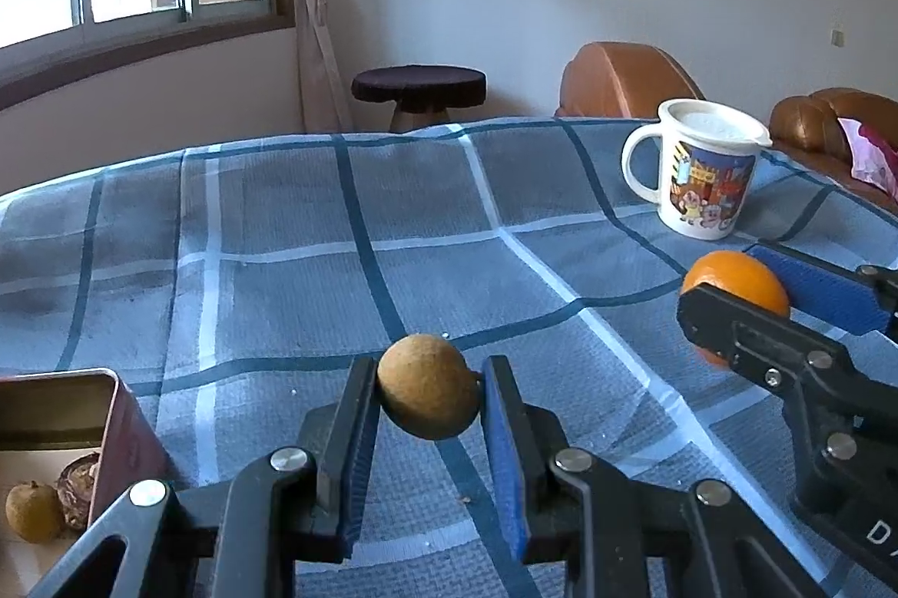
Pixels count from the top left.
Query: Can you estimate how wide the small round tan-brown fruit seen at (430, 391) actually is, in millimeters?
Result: About 22 mm.
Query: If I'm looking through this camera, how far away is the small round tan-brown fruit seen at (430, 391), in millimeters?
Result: Looks like 104 mm.
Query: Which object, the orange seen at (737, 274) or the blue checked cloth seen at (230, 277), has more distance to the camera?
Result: The blue checked cloth.
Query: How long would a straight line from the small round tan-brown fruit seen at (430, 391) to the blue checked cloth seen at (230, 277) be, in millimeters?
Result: It comes to 218 mm.
